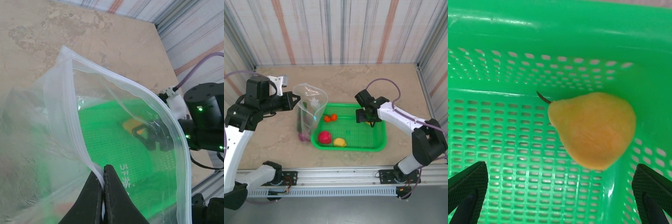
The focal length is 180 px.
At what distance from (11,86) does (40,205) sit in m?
0.266

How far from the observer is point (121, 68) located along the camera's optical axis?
0.637 meters

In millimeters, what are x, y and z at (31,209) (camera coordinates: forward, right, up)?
(334, -153, -186)

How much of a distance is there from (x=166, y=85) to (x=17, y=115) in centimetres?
58.8

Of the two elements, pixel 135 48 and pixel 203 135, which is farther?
pixel 135 48

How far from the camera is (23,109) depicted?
0.382m

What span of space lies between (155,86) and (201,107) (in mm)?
437

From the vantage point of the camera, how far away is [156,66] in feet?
2.519

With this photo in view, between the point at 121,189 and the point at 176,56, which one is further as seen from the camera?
the point at 176,56

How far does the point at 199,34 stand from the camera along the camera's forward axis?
0.794 m

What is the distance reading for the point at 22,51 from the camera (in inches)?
17.65

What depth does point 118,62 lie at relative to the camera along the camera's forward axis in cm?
64.1

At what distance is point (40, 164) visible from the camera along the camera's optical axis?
1.227ft

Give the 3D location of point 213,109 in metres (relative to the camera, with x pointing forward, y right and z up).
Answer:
(0.287, 0.155, 0.005)

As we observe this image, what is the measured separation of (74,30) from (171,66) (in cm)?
46.6

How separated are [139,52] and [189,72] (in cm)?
24.0

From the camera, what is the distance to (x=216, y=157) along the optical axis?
0.804 m

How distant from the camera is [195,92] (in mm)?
308

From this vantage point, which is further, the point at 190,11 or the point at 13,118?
the point at 190,11

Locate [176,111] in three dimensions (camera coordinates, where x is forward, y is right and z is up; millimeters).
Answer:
(407, 140, 1)

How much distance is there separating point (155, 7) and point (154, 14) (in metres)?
0.048

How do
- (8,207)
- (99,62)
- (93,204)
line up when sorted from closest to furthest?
(93,204), (8,207), (99,62)

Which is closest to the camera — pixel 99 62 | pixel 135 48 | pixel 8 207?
pixel 8 207
